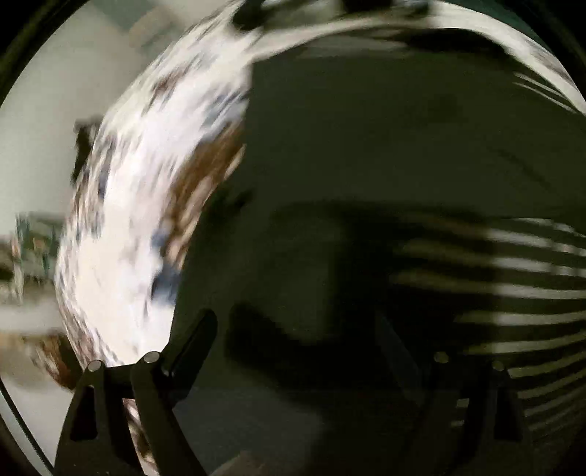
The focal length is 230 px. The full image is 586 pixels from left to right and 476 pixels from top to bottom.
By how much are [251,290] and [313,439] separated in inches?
4.06

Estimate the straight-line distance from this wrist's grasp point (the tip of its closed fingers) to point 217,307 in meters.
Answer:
0.052

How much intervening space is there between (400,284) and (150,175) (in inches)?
11.14

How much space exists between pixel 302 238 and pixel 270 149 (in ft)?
0.266

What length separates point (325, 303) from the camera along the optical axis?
12.1cm

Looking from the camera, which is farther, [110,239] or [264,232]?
[110,239]

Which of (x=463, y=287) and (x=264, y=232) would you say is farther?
(x=264, y=232)

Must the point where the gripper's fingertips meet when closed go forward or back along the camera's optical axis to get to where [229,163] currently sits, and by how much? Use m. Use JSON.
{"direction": "forward", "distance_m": 0.050}

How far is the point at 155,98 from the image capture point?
1.043 ft

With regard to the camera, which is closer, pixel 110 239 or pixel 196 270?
pixel 196 270

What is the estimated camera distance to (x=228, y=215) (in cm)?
15.8

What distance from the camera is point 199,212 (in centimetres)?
17.9

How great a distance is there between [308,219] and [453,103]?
0.536ft

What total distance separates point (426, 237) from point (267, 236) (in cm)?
9.8

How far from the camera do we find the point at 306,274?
0.129 metres

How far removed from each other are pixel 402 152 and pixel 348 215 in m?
0.061

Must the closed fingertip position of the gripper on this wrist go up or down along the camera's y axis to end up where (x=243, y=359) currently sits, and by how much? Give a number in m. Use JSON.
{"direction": "down", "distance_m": 0.034}

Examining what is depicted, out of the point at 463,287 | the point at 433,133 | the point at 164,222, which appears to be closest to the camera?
the point at 463,287

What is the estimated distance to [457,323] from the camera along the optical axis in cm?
9.6

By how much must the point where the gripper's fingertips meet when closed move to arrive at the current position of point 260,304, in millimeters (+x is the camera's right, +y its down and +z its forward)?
(-20, -1, 1)

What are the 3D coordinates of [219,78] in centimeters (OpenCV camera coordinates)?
(-10.7, -24.4, 24.0)

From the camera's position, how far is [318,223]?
13.5 centimetres

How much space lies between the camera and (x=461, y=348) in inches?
3.60

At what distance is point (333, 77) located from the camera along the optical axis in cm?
16.5

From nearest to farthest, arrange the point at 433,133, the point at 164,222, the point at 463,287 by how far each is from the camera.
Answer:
the point at 463,287, the point at 433,133, the point at 164,222

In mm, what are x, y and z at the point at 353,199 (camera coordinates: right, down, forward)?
(37, -30, 132)

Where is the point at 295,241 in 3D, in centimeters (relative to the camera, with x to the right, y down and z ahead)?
(0.1, -0.4, 13.6)
